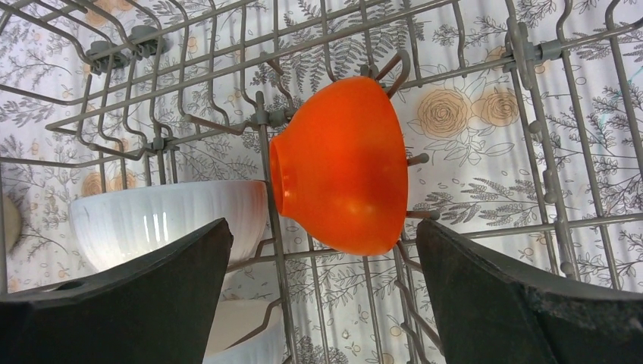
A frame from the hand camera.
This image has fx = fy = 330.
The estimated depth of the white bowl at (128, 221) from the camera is 164 mm.
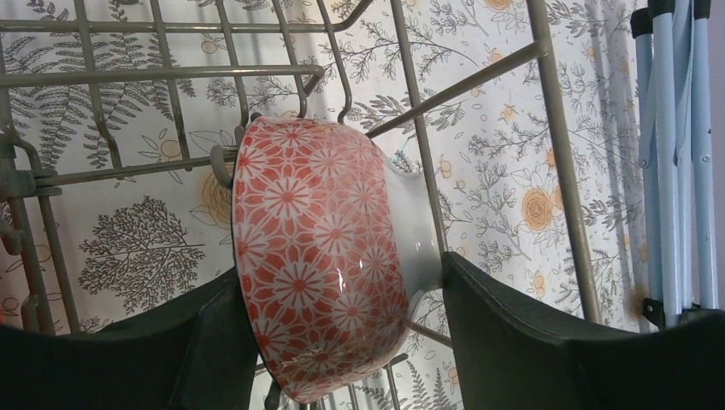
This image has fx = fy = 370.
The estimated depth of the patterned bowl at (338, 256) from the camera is 107 mm.
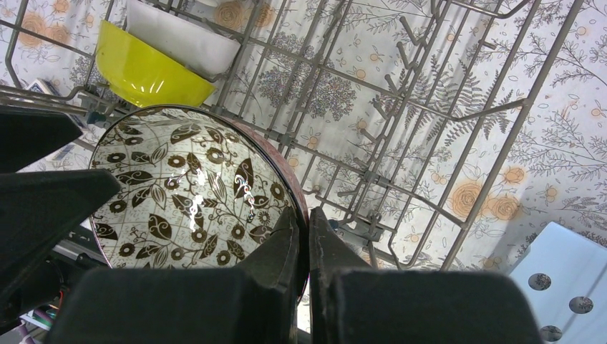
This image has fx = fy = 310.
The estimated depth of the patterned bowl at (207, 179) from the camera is 181 mm.
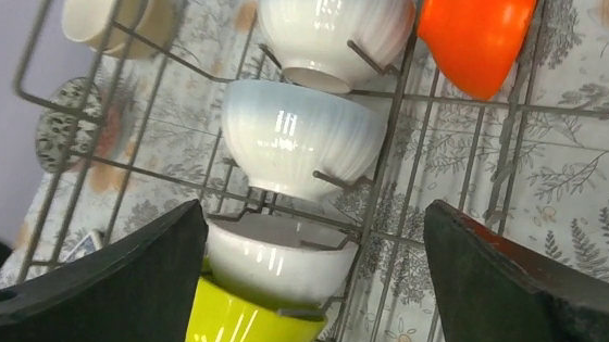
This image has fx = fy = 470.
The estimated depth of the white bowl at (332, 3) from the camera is 301 mm.
